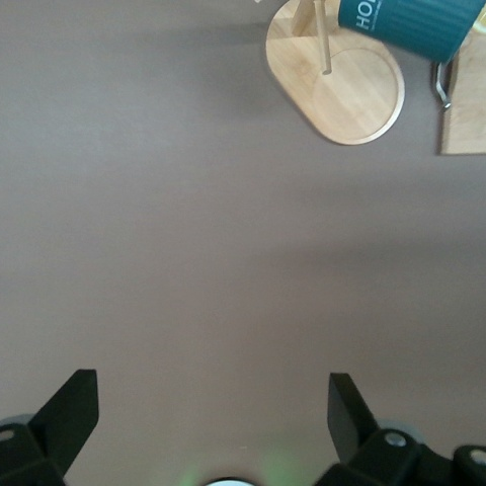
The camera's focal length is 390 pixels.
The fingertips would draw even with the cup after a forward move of 14.5 cm.
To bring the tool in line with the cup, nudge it right.
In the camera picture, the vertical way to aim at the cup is up.
